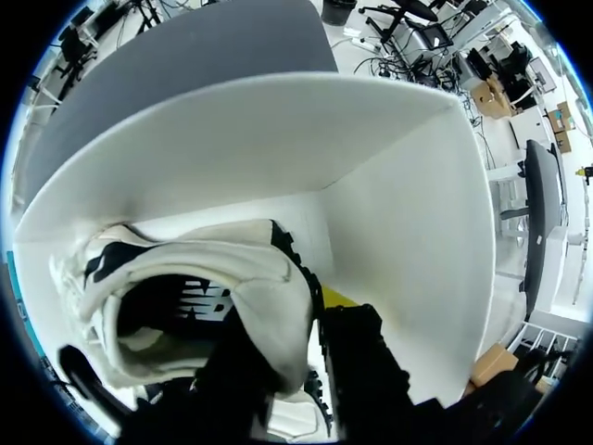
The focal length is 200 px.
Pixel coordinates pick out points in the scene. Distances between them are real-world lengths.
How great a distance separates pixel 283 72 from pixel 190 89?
0.351ft

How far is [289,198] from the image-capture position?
162mm

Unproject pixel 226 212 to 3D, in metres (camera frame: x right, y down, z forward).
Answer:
(-0.062, -0.004, 0.156)

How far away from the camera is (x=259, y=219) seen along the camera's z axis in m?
0.157

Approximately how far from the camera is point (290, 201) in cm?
16.2

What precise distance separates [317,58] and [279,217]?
0.621 feet

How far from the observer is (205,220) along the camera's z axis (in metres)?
0.154

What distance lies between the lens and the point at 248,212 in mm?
158

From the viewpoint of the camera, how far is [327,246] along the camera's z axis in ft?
0.536

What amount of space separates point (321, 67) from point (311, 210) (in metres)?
0.165

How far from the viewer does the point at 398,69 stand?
0.985 meters

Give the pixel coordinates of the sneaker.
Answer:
(205, 279)

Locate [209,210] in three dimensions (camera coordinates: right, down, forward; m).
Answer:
(-0.078, -0.006, 0.155)

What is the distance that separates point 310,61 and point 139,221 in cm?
24.9

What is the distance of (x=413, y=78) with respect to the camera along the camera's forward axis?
0.924 meters

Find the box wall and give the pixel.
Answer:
(389, 213)
